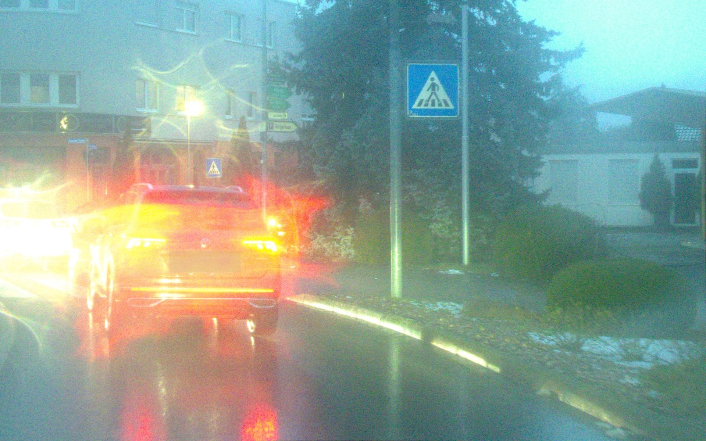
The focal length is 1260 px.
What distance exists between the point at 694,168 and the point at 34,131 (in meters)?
24.9

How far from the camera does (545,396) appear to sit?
999 centimetres

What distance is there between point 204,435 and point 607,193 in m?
38.8

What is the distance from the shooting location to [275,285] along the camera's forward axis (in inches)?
499

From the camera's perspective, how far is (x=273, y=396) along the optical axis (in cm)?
1270

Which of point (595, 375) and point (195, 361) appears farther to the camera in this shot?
point (195, 361)

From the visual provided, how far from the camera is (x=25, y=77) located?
4686 centimetres

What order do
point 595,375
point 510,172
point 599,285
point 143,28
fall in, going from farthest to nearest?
point 143,28, point 510,172, point 599,285, point 595,375

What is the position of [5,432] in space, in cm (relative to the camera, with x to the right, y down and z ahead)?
(-224, 139, 816)

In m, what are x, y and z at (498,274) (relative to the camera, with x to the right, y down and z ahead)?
(2.70, 1.06, 23.01)

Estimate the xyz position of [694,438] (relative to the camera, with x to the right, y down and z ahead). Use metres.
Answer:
(2.06, 1.33, 7.56)

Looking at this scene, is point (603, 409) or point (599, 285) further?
point (599, 285)

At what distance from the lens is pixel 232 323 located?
494 inches

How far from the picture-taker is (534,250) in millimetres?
21349

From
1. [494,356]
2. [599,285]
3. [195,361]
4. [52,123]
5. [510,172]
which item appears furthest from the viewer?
[52,123]

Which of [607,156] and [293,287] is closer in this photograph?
[293,287]

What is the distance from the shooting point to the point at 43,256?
2555 cm

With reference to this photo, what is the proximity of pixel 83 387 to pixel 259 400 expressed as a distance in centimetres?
291

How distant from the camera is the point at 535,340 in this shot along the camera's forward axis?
43.4 feet

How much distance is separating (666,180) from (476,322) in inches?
1342

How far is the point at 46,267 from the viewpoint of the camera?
83.8 feet

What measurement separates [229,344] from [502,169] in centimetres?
1745

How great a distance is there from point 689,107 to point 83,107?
77.9ft
